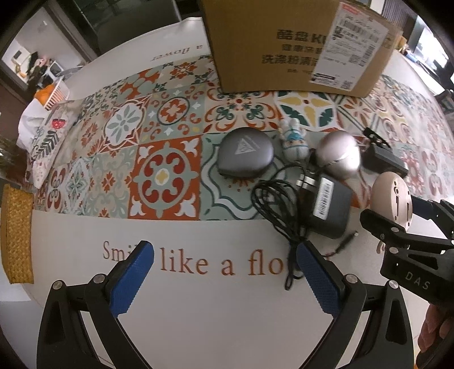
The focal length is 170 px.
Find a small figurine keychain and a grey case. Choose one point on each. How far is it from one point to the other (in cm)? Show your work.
Small figurine keychain: at (292, 132), depth ≈ 16.5 cm
Grey case: at (246, 151), depth ≈ 15.9 cm
Offset across the image ≈ 5.6 cm
Depth offset = 16.5 - 15.9 = 0.6 cm
Distance = √(offset across the image² + depth offset²) = √(5.6² + 0.6²) = 5.6 cm
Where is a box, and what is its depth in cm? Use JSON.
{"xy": [275, 59], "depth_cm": 14.8}
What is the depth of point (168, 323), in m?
0.154
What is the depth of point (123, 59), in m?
0.314
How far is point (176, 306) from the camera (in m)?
0.159
